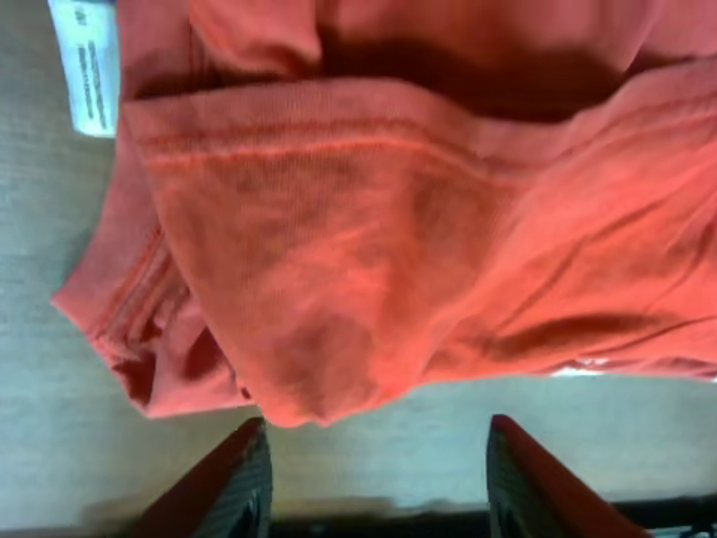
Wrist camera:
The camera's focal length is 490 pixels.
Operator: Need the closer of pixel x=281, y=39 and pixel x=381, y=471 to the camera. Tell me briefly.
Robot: Pixel x=281, y=39.
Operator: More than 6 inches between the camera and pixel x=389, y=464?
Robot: Yes
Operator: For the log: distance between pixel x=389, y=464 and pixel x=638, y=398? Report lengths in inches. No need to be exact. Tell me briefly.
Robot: It comes to 6 inches.
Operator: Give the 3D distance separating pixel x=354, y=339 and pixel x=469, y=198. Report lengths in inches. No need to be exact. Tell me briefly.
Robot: 2 inches or so.
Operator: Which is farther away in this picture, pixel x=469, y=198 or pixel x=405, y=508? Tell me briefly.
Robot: I'd go with pixel x=405, y=508.
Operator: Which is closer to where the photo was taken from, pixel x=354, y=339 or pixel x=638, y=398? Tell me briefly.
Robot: Pixel x=354, y=339, I think.
